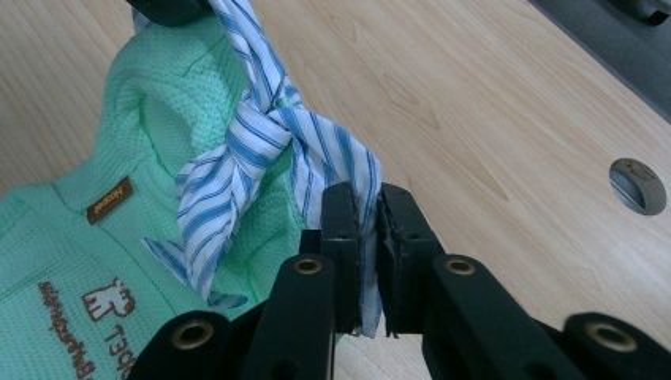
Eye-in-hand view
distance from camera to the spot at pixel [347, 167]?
approx. 8.9 centimeters
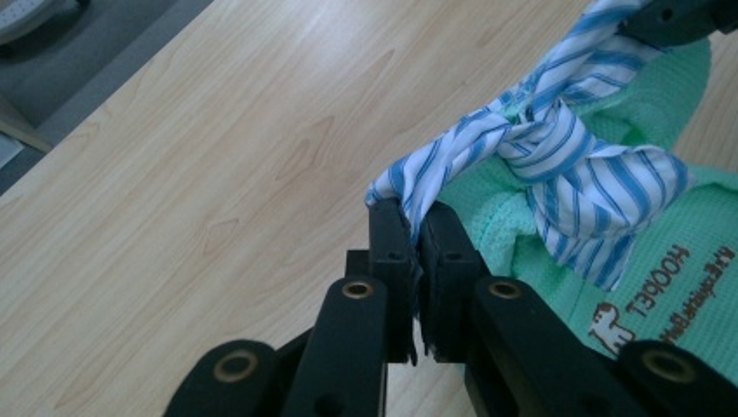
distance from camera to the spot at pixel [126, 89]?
approx. 32.6 centimeters
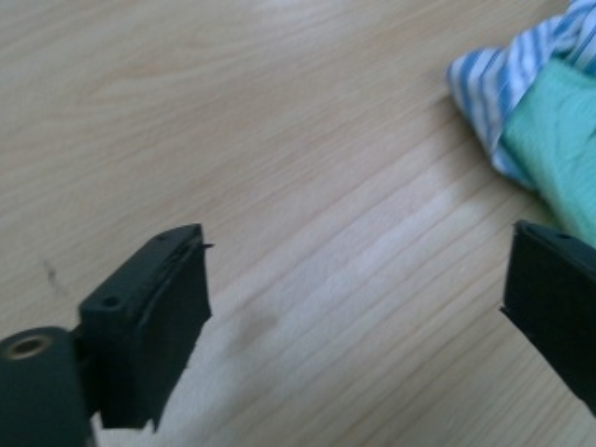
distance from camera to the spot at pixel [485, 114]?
approx. 14.8 centimeters
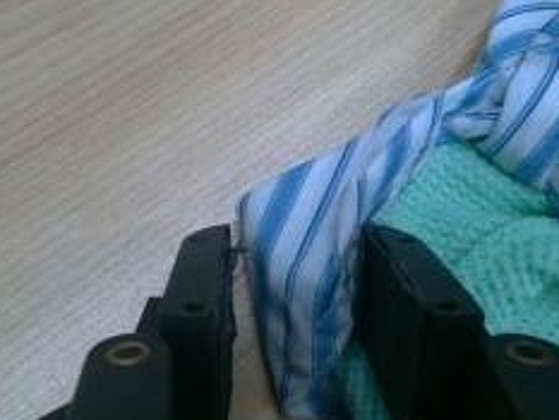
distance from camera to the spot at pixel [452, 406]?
approx. 7.3 centimeters
